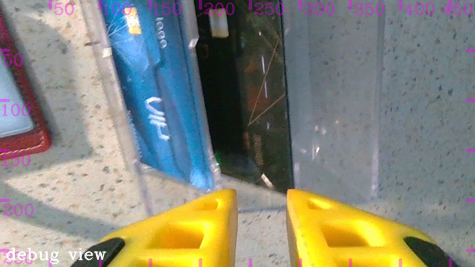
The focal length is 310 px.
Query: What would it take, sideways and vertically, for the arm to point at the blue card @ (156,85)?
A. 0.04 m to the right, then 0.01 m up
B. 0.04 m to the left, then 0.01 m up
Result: B
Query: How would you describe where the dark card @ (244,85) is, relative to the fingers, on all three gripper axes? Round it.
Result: 0.01 m to the left, then 0.02 m up, then 0.05 m forward
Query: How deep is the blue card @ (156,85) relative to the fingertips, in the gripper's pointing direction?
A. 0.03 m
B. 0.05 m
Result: B
